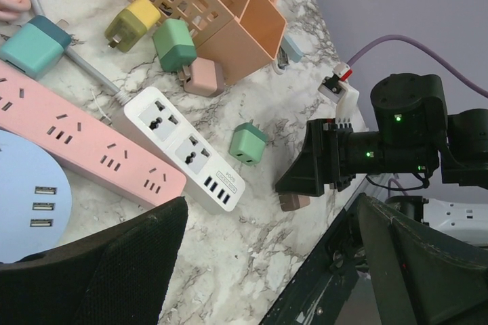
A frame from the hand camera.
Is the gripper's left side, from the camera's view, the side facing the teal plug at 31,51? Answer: yes
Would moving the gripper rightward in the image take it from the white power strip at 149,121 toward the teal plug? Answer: no
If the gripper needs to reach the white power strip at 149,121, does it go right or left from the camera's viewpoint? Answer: left
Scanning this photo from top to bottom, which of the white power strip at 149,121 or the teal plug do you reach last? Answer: the white power strip
